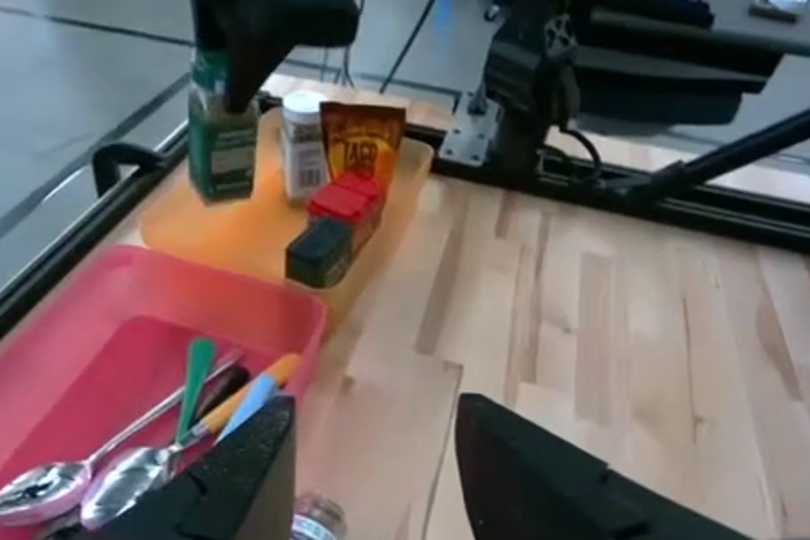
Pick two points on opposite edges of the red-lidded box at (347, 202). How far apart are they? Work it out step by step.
Actual size ≈ 5.4 cm
Endpoints: (328, 186), (376, 227)
Size in pixels = √((376 − 328)² + (227 − 186)²) = 63 px
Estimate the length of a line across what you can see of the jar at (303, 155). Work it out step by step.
Actual size ≈ 10.8 cm
Endpoints: (302, 91), (305, 201)
Size in pixels = √((305 − 302)² + (201 − 91)²) = 110 px
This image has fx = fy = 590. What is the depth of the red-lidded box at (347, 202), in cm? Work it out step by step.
Distance = focal length × actual size ÷ size in pixels = 590 × 5.4 ÷ 63 = 50.6 cm
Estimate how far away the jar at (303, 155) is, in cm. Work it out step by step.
Distance = focal length × actual size ÷ size in pixels = 590 × 10.8 ÷ 110 = 57.9 cm
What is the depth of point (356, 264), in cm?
48.5
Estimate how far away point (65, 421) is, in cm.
42.0
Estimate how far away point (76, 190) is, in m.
2.235
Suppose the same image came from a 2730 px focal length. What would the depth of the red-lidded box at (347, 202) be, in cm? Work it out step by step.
Distance = focal length × actual size ÷ size in pixels = 2730 × 5.4 ÷ 63 = 234.0 cm
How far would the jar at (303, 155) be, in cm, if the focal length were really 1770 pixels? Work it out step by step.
Distance = focal length × actual size ÷ size in pixels = 1770 × 10.8 ÷ 110 = 173.8 cm
